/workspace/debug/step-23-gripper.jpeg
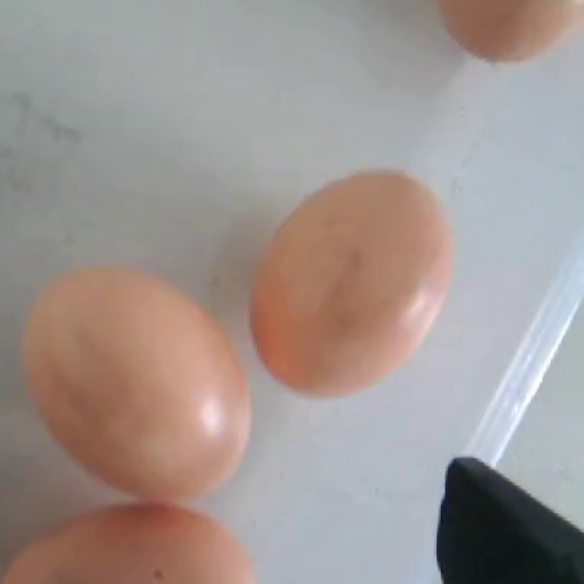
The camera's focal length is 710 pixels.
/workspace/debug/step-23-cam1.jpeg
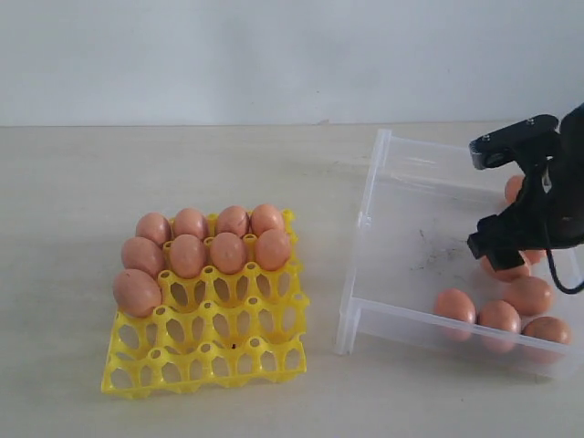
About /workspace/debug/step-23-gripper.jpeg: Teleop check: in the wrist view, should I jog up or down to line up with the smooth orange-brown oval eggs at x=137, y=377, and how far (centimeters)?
up 1.2 cm
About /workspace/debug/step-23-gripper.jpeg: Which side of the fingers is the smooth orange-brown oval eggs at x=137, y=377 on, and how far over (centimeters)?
left 1.7 cm
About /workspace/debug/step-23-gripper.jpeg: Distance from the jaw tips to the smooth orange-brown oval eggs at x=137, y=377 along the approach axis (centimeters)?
2.5 cm
